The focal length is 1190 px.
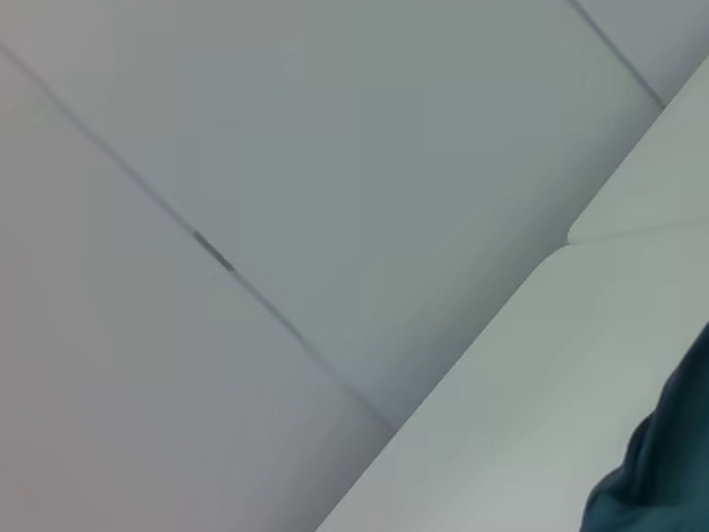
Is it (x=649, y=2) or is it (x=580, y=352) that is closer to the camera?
(x=580, y=352)

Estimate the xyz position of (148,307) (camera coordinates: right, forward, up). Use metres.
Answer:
(-0.169, 0.998, -0.034)

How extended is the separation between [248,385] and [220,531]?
120mm

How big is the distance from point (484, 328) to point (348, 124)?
219 millimetres

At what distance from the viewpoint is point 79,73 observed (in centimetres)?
99.1

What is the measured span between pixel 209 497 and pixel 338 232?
9.71 inches

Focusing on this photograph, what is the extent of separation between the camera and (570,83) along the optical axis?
3.594 ft

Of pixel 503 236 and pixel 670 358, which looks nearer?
pixel 670 358

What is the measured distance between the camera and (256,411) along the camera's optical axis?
40.04 inches

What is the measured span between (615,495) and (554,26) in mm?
606

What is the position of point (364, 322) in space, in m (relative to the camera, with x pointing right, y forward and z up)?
(0.009, 1.042, -0.050)

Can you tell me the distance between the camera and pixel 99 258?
3.250 feet

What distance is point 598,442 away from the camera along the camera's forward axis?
0.698m

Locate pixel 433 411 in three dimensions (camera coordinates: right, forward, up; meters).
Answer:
(0.062, 0.946, -0.116)

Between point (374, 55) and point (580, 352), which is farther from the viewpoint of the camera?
point (374, 55)

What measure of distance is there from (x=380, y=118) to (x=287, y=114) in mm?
82

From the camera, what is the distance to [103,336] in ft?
3.245

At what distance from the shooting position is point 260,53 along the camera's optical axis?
1027 millimetres

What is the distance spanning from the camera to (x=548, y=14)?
1.093 metres

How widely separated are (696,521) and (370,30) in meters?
0.619

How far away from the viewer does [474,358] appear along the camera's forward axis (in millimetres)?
968
